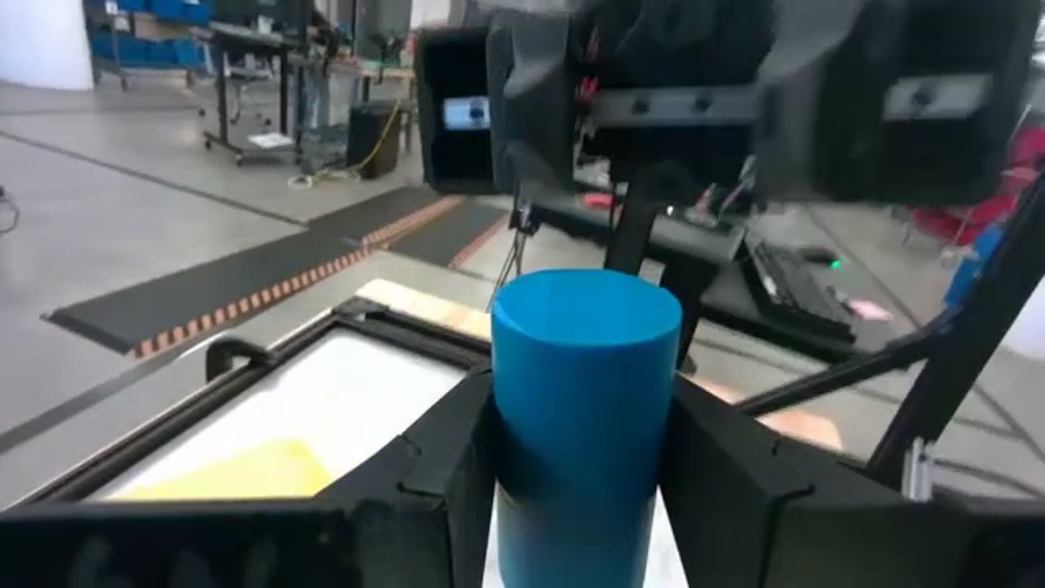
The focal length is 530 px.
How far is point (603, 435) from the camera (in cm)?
7.3
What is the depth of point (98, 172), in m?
3.234
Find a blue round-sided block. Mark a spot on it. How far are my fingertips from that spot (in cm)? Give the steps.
Where the fingertips would meet: at (576, 391), depth ~ 11.0 cm
Blue round-sided block: at (583, 392), depth ~ 6.9 cm
Forward = object depth - fingertip depth = 6.9 - 11.0 = -4.1 cm
Right of the fingertips ~ -0.3 cm
Down from the fingertips ~ -0.7 cm
Straight-line distance = sqrt(forward**2 + right**2 + down**2) = sqrt((-4.1)**2 + (-0.3)**2 + (-0.7)**2) = 4.2 cm
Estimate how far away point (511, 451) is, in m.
0.081
